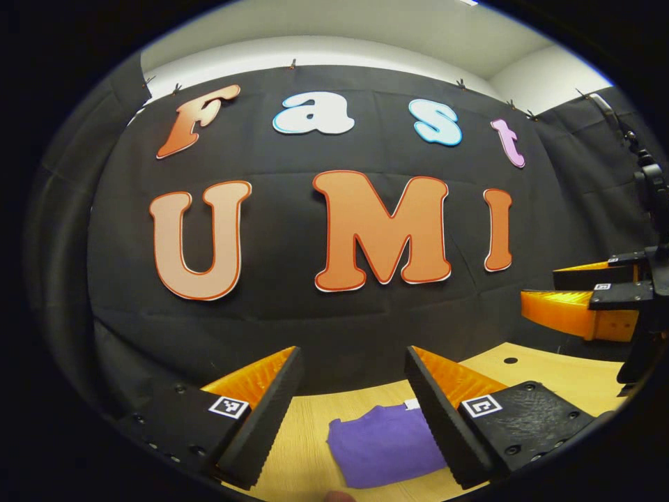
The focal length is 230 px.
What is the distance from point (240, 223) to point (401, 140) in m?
0.504

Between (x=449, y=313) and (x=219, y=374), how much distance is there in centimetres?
69.5

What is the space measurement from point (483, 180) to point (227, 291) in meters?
0.839

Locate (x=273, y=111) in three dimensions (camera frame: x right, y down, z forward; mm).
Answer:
(-189, -464, 521)

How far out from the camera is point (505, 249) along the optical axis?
23.18 inches

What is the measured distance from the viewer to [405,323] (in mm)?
546

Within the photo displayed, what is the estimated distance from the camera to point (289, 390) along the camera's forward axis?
4.11 inches

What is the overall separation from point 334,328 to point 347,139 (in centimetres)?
55.6

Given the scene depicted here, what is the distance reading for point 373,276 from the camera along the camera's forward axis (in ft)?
1.726

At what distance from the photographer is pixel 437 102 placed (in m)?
0.583

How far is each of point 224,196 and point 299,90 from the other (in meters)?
0.455

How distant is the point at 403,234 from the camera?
53.0cm

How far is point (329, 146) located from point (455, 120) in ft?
1.635

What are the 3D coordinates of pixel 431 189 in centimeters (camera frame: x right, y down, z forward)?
(26.1, -19.1, 54.5)

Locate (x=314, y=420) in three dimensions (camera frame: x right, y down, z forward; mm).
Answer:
(-64, 498, 418)

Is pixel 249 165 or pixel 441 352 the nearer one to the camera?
pixel 249 165

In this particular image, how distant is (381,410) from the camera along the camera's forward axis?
411 millimetres

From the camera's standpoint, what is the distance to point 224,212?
0.487 metres

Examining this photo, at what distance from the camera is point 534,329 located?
2.125 ft

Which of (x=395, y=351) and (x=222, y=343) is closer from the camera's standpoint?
(x=222, y=343)
